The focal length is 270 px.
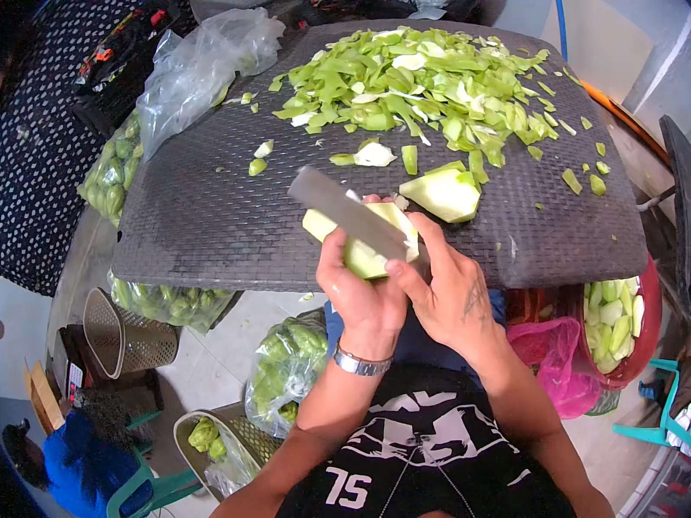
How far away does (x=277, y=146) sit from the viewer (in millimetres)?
443

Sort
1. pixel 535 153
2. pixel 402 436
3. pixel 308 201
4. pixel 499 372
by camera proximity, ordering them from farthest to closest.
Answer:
pixel 535 153
pixel 402 436
pixel 499 372
pixel 308 201

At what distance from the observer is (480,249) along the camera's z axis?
0.34m

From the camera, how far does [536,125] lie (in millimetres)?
364

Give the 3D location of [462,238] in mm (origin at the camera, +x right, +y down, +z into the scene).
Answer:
(166, -29, 355)

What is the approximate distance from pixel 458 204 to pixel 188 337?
1.28 m

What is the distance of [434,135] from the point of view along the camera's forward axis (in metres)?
0.40

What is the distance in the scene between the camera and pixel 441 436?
26.9 cm

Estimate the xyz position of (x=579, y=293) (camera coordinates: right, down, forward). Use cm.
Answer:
(54.0, 8.3, 43.8)

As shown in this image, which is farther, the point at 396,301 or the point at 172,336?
the point at 172,336

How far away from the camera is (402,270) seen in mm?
241

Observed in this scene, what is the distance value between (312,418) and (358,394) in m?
0.08

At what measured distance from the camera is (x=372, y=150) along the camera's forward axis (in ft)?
1.31

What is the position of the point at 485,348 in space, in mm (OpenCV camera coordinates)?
(147, 96, 243)

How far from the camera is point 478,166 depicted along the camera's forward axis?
36.6cm

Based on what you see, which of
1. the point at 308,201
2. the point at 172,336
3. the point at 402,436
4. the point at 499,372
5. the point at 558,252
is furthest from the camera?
the point at 172,336

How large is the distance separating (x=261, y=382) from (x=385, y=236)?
547mm

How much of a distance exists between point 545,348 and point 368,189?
647 millimetres

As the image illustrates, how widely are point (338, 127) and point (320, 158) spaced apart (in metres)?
0.07

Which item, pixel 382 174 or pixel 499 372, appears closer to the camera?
pixel 499 372

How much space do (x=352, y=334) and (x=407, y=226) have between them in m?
0.12

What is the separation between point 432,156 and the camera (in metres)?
0.39

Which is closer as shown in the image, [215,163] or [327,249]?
[327,249]
